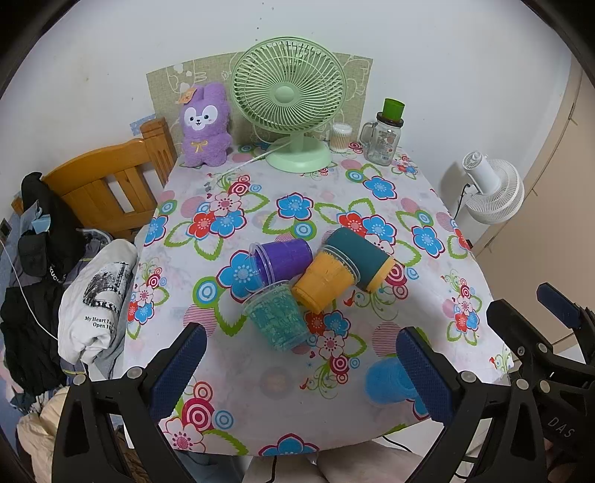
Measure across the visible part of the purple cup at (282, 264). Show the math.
Actual size ≈ 5.8 cm
Endpoints: (277, 241), (287, 280)
Size in pixels = √((287 − 277)² + (280 − 241)²) = 40 px
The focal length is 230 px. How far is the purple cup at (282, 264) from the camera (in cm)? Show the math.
Depth = focal length × actual size ÷ size in pixels = 230 × 5.8 ÷ 40 = 33.4 cm
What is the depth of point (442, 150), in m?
0.69
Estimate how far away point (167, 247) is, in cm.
39.5
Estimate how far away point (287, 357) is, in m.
0.30
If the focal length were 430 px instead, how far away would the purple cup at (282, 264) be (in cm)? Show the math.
Depth = focal length × actual size ÷ size in pixels = 430 × 5.8 ÷ 40 = 62.4 cm
